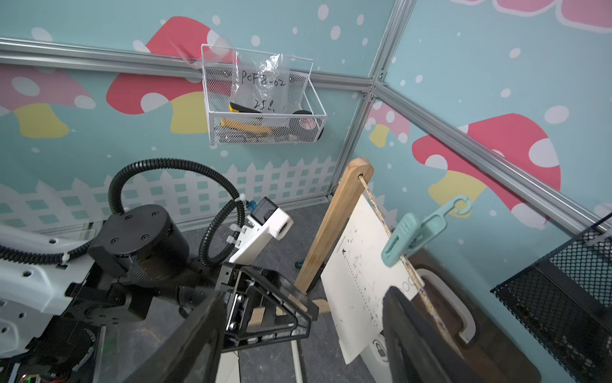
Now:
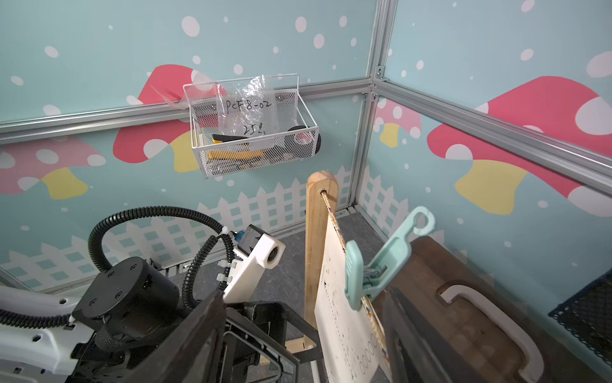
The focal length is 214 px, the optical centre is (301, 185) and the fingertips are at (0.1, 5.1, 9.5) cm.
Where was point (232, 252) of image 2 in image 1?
[244, 218]
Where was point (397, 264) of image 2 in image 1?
[432, 235]
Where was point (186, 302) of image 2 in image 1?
[201, 256]
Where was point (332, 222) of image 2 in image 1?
[368, 200]
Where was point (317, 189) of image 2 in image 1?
[357, 172]
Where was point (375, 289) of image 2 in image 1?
[411, 251]
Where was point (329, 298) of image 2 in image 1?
[349, 262]
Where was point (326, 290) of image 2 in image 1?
[345, 256]
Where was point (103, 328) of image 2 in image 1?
[129, 266]
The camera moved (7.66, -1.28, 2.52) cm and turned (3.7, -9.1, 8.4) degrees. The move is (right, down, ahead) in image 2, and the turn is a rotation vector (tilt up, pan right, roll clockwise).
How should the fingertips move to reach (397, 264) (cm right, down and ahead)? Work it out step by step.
In image 1: (432, 235)
Lens distortion: small
With the camera's turn undone = (432, 235) rotated by (-3.7, 9.1, -8.4) degrees = (495, 232)
Shift in x = 495 − 397 = 98 px
Pixels from centre = 495 − 301 = 194 px
Depth = (focal length × move right − pixels from centre × move ahead) / shift = (214 × 7.66 − 194 × 2.52) / 98 = (1639.24 − 488.88) / 98 = 1150.36 / 98 = 11.7 cm
Right of the camera ≈ 5.3 cm
Down from the camera ≈ 4.0 cm
Offset = (right, down, depth) − fingertips = (5.3, 4.0, 11.7) − (0.1, 5.1, 9.5) = (5.2, -1.1, 2.2) cm
Would closing now pinch that exact spot? no
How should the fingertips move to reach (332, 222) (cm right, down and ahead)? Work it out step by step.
In image 1: (368, 200)
Lens distortion: small
With the camera's turn undone = (368, 200) rotated by (-3.7, 9.1, -8.4) degrees = (411, 202)
Shift in x = 411 − 332 = 79 px
Pixels from centre = 411 − 301 = 110 px
Depth = (focal length × move right − pixels from centre × move ahead) / shift = (214 × 7.66 − 110 × 2.52) / 79 = (1639.24 − 277.2) / 79 = 1362.04 / 79 = 17.2 cm
Right of the camera ≈ 2.6 cm
Down from the camera ≈ 2.8 cm
Offset = (right, down, depth) − fingertips = (2.6, 2.8, 17.2) − (0.1, 5.1, 9.5) = (2.5, -2.3, 7.7) cm
Would closing now pinch that exact spot? no
